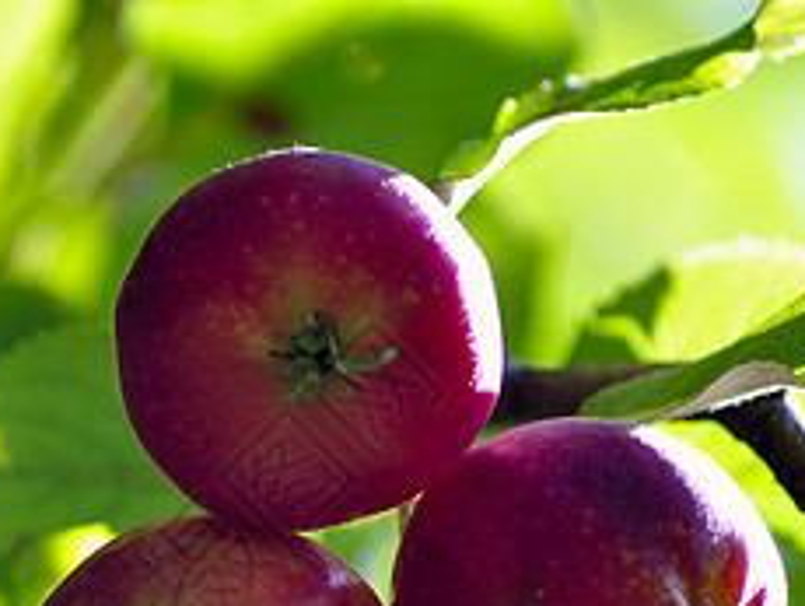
camera depth of the red apple at (589, 604): 35.0 cm
camera range to the apple calyx at (327, 359): 35.3 cm
measured depth of the spot at (236, 250): 35.5 cm
3D dist the red apple at (589, 604) to the apple calyx at (327, 359): 4.2 cm
the spot at (330, 397) camera distance: 35.5 cm
distance camera to the spot at (589, 506): 35.3 cm
sensor-to-spot at (561, 457) distance: 35.8 cm
